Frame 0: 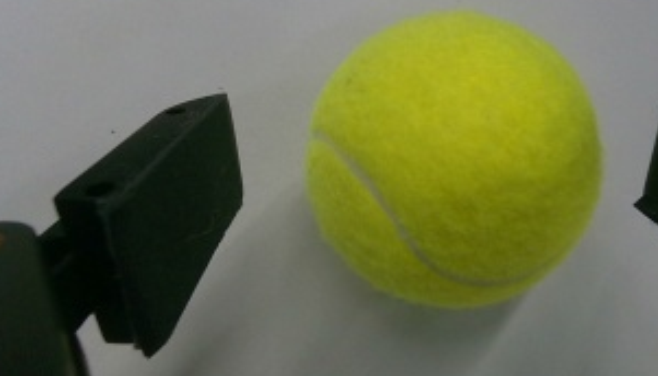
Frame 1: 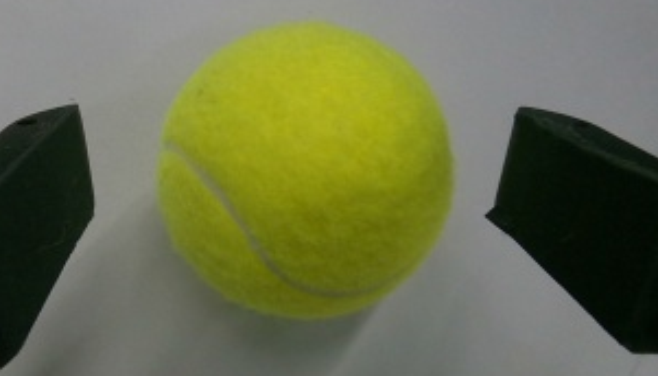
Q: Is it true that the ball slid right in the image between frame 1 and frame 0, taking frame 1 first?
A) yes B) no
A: A
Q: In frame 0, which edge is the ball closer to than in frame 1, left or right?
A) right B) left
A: A
